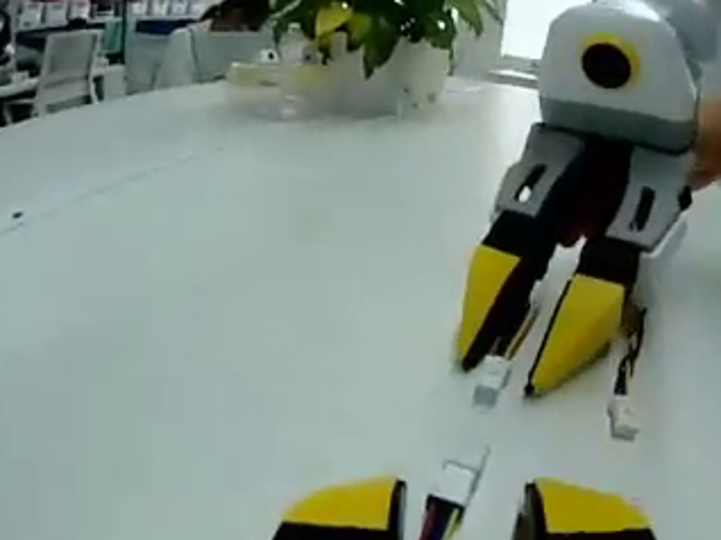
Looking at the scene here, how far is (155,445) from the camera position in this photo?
140mm

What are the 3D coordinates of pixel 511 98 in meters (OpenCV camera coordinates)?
(0.380, -0.451, 1.152)

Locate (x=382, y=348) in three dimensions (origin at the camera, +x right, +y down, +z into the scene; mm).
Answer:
(8, 32, 194)

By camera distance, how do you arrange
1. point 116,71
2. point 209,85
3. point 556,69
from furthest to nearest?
point 116,71, point 209,85, point 556,69

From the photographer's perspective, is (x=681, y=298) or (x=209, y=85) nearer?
(x=681, y=298)

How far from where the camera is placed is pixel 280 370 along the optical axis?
179 mm

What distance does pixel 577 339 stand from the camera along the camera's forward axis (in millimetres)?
161

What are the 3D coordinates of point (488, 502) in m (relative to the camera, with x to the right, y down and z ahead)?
(0.034, 0.068, 0.124)

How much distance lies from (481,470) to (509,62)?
584.1 centimetres

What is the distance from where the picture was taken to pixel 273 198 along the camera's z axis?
1.158 feet

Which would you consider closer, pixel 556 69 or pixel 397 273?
pixel 556 69

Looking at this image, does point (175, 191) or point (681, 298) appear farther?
point (175, 191)

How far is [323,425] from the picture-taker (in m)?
0.154

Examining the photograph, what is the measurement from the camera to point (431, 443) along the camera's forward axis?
5.78 inches

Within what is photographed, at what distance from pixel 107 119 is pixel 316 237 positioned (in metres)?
0.618

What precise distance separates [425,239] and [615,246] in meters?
0.137

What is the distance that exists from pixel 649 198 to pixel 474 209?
17.0cm

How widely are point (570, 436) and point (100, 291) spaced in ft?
0.740

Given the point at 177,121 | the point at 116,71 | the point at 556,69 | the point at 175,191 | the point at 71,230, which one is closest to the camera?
the point at 556,69

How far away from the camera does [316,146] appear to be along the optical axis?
51.4 centimetres

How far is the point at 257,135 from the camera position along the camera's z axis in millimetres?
558

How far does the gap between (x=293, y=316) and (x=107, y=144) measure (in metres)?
0.464

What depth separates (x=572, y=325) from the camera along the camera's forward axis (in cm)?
16.4
